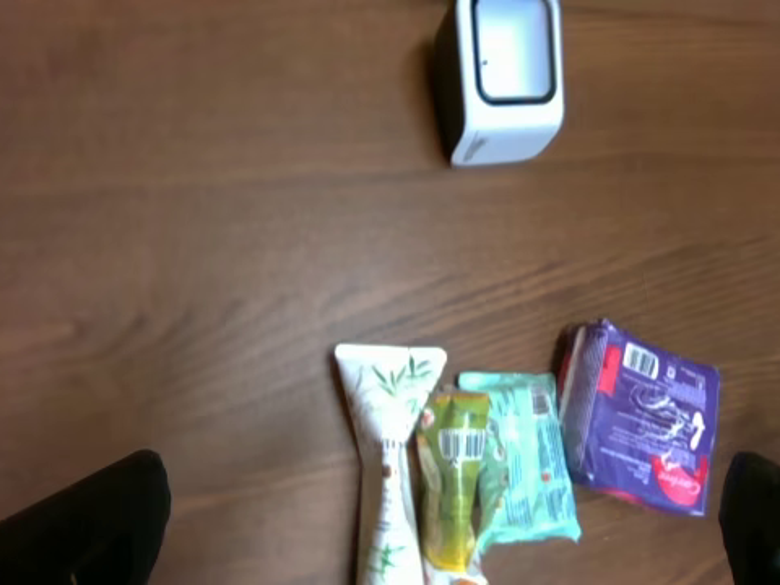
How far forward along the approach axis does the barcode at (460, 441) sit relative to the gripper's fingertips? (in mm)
201 millimeters
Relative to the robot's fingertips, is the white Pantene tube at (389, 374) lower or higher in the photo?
higher
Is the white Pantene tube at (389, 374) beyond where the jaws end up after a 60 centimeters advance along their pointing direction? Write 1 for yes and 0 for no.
0
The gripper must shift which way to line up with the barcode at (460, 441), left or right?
right
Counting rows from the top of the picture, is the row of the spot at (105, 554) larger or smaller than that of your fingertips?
larger
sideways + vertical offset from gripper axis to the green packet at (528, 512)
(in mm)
right 66 millimeters, down 231 millimeters
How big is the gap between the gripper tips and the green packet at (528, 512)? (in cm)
31.0 centimeters
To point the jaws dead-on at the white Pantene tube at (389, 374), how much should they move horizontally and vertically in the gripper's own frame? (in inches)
left 1.3 inches, down 5.7 inches
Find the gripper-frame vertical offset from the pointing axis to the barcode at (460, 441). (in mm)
down 170 millimeters
